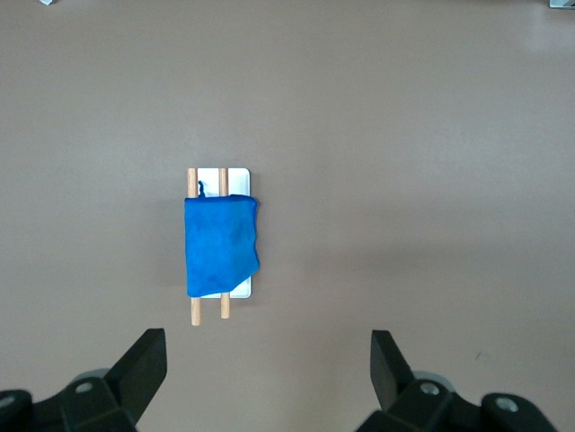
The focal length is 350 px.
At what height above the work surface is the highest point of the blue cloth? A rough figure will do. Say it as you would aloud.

One hundred thirty-four millimetres

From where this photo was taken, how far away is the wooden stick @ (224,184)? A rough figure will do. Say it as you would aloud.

Five hundred thirty-six millimetres

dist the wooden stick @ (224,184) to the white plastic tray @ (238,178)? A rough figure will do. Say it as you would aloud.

Ninety-eight millimetres

